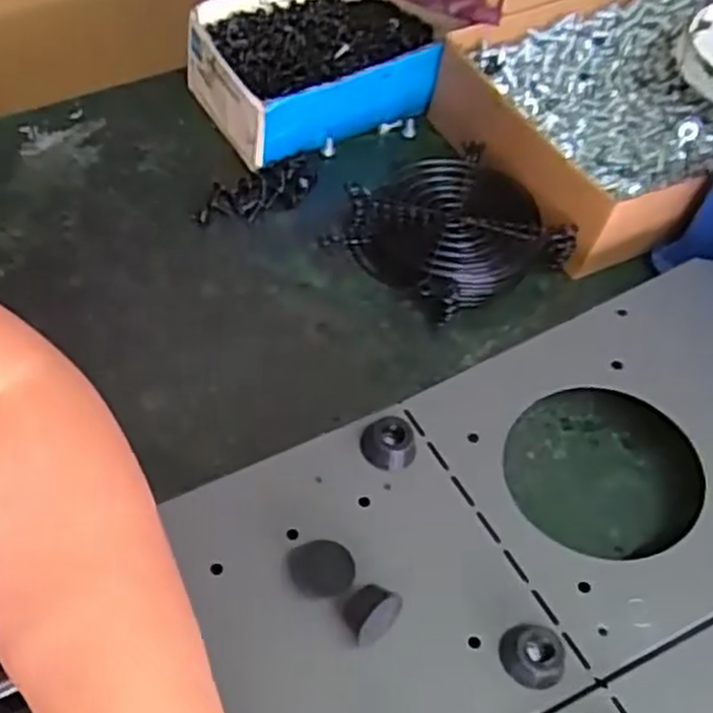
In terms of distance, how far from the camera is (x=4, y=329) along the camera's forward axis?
261 mm

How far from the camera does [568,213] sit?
44.4cm

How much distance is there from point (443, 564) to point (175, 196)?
270mm

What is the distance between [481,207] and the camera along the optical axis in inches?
17.90

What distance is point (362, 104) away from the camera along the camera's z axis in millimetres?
498

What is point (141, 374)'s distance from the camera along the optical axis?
1.276 feet

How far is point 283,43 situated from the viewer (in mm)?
514

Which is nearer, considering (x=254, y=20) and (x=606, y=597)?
(x=606, y=597)

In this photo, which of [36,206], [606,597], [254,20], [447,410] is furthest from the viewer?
[254,20]

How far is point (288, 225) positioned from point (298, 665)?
0.864 feet

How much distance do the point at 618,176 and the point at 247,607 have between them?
0.316m

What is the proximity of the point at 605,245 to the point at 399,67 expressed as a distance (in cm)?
16.1

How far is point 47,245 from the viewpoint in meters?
0.432

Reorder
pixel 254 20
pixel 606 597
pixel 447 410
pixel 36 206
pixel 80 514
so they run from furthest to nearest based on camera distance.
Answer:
1. pixel 254 20
2. pixel 36 206
3. pixel 447 410
4. pixel 606 597
5. pixel 80 514

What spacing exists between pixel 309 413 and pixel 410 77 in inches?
9.19

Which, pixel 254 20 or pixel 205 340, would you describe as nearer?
pixel 205 340

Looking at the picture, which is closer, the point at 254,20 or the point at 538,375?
the point at 538,375

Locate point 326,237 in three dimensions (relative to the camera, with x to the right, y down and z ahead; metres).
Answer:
(-0.020, -0.067, 0.463)

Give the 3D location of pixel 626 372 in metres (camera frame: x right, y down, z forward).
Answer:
(0.127, 0.010, 0.396)

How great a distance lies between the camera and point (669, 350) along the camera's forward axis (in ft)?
1.327

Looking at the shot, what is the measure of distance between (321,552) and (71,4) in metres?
0.754

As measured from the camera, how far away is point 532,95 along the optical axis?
51.3cm

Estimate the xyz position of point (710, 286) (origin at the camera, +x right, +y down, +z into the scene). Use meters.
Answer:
(0.174, -0.032, 0.425)
